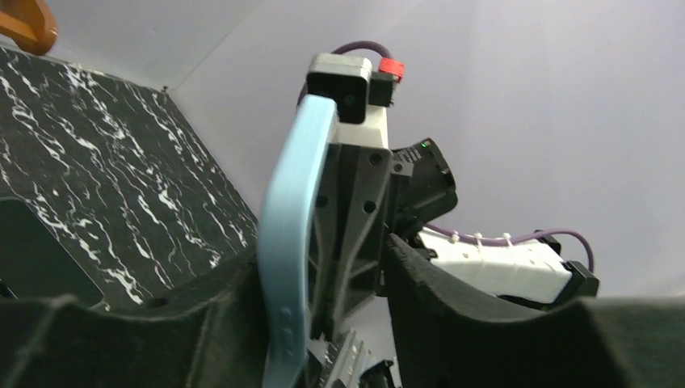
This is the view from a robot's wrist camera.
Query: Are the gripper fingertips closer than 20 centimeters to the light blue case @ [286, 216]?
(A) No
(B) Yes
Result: (B)
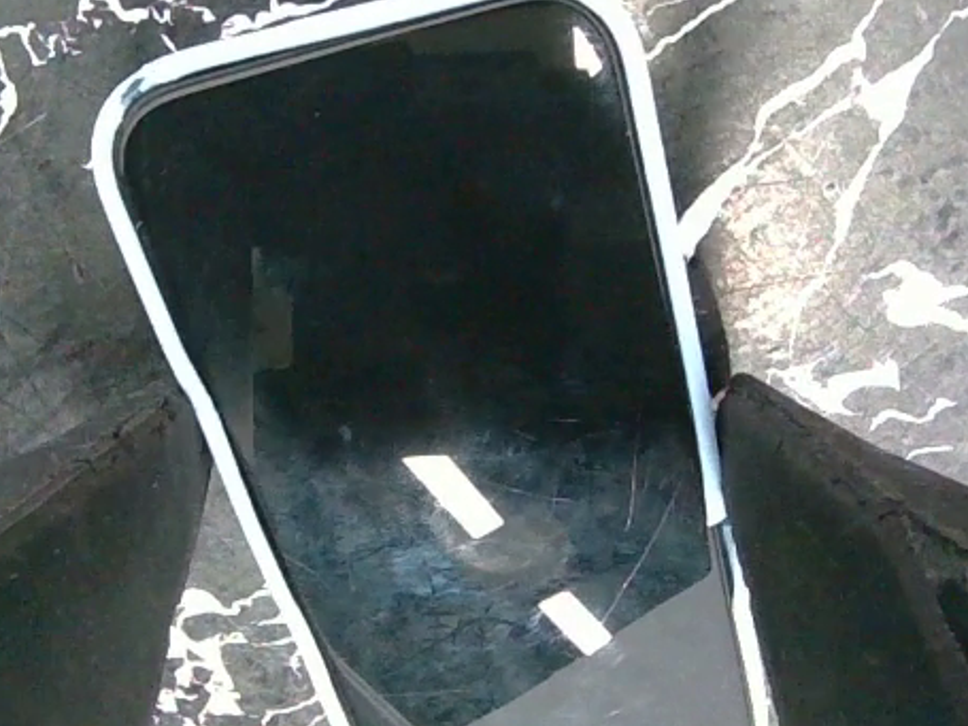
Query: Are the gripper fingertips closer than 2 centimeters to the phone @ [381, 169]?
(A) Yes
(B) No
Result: (B)
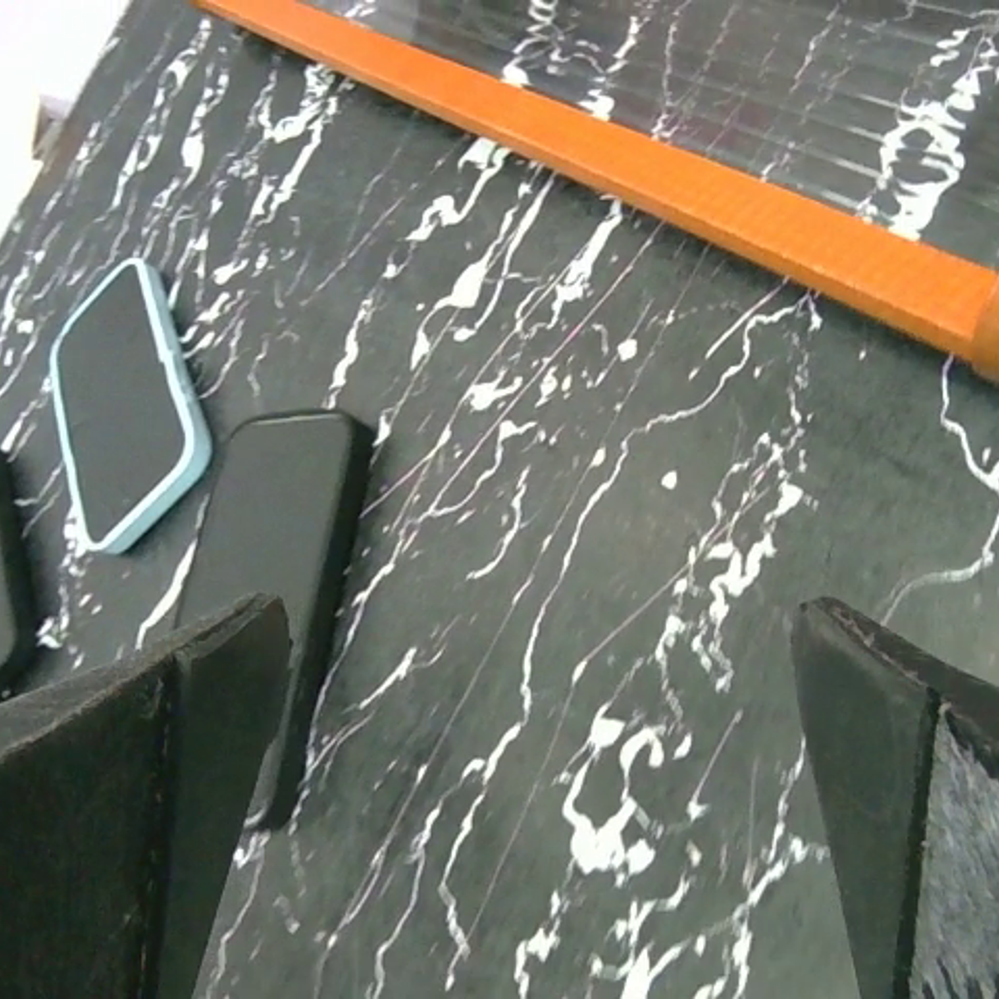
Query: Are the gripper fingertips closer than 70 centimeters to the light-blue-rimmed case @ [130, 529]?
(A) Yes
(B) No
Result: (A)
